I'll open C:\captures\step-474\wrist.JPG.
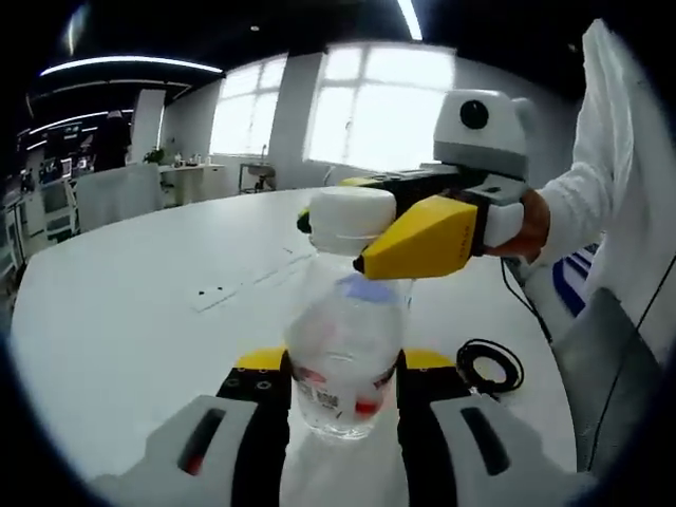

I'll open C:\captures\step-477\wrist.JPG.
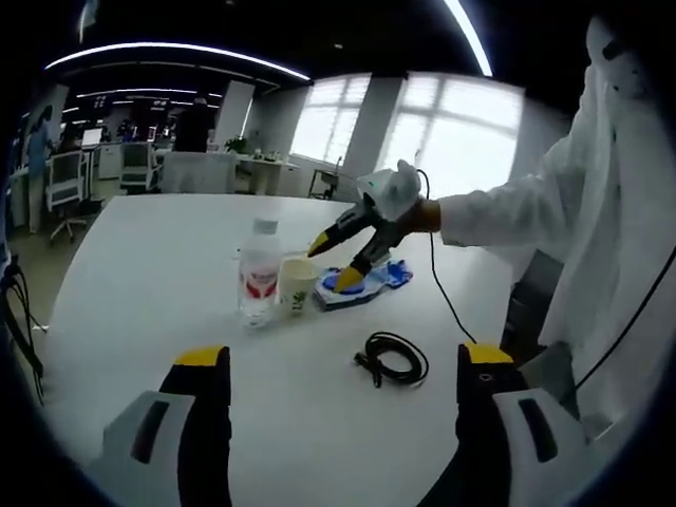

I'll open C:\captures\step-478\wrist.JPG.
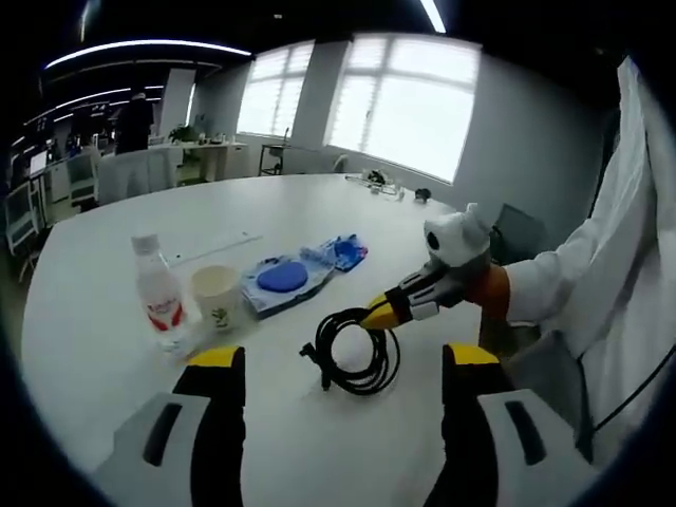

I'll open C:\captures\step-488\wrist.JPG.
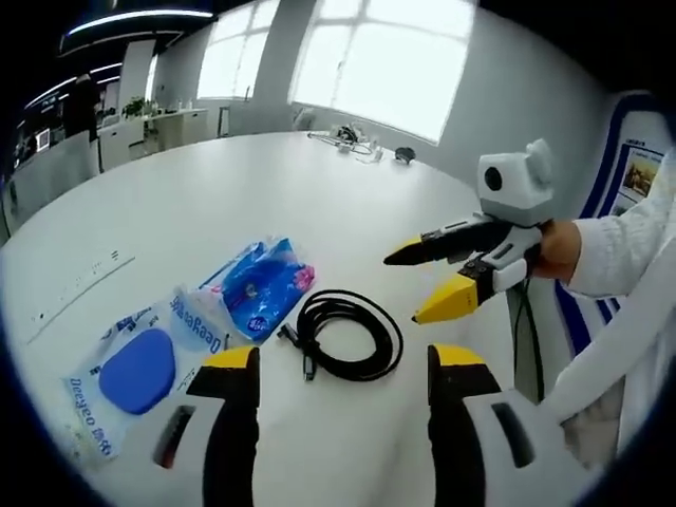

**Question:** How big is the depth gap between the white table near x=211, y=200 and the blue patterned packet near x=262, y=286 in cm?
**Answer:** Approximately 14.1 cm.

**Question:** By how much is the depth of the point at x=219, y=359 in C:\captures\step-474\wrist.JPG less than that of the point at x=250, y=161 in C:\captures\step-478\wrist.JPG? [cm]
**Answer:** 336.5 cm.

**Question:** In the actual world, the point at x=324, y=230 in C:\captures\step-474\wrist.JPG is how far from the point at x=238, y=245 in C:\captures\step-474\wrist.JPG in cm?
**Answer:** Approximately 45.7 cm.

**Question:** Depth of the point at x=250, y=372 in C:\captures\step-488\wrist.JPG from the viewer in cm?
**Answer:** Approximately 8.6 cm.

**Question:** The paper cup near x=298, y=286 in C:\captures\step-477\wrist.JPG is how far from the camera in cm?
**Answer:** Approximately 35.3 cm.

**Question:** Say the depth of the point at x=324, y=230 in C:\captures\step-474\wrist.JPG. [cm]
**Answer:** Approximately 7.7 cm.

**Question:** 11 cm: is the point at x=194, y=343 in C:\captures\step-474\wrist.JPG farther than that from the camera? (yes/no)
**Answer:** Yes.

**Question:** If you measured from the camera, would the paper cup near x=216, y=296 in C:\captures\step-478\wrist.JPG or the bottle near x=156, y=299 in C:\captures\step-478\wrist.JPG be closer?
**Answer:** The bottle.

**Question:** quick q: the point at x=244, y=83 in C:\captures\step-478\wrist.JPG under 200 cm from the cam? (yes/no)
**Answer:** No.

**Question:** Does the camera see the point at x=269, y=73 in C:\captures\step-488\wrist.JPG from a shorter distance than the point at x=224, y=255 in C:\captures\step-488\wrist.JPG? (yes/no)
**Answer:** No.

